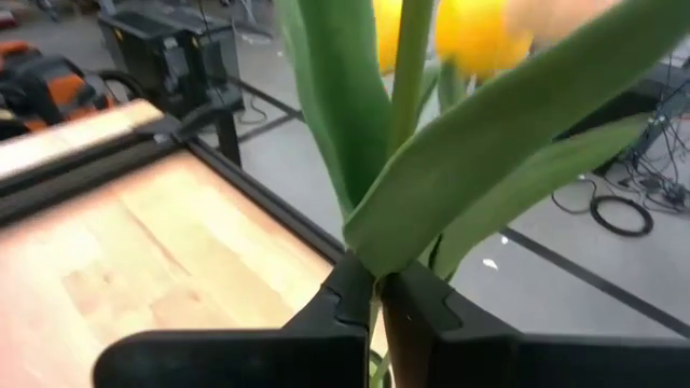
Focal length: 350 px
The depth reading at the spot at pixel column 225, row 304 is 0.35 m.
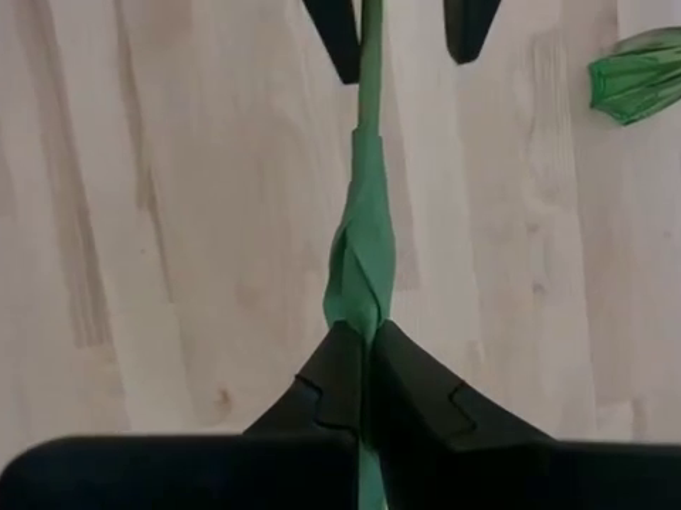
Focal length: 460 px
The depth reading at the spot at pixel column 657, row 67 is 0.32 m.
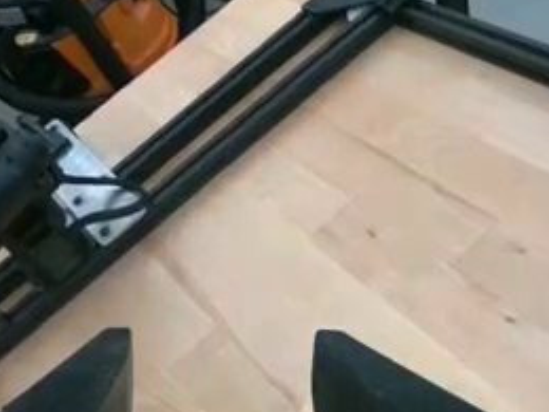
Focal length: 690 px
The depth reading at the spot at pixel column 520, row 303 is 0.45 m.
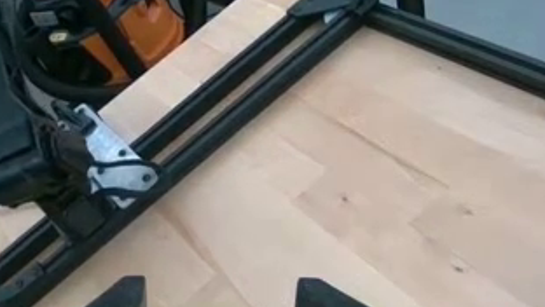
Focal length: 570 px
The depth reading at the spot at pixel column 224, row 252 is 0.51 m.
